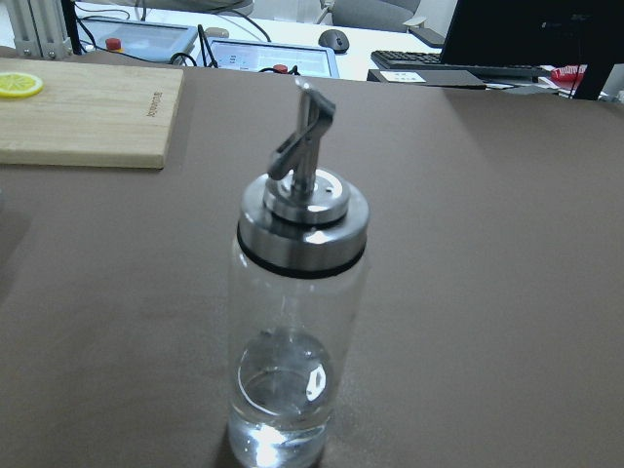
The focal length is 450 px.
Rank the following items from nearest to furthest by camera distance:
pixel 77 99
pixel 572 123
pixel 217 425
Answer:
1. pixel 217 425
2. pixel 77 99
3. pixel 572 123

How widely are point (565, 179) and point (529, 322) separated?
0.907 ft

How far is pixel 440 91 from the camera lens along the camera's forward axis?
0.742m

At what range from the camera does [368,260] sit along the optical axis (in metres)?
0.401

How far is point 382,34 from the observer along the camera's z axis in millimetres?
1322

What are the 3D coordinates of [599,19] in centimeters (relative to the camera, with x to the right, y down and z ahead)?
(50.6, -37.7, 79.3)

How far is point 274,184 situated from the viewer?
16.9 cm

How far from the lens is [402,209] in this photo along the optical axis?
0.469 meters

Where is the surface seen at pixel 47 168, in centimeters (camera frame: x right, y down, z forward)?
(-26.6, -6.5, 45.1)

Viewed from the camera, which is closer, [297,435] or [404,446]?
[297,435]

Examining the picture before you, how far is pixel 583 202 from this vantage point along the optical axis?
0.525m

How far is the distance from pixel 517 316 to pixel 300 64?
762 mm

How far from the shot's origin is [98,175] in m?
0.453

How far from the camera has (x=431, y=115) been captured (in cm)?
66.3

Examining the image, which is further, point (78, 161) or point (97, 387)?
point (78, 161)

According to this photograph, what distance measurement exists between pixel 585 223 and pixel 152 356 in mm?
454

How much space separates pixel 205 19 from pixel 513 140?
952 mm

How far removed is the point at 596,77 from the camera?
86.5cm

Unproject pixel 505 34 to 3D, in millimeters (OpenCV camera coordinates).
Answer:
(326, -336, 764)

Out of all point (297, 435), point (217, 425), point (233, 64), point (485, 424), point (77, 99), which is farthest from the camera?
point (233, 64)

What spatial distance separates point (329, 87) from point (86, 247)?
0.455m

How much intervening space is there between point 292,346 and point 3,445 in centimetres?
18.7

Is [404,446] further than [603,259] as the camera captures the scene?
No
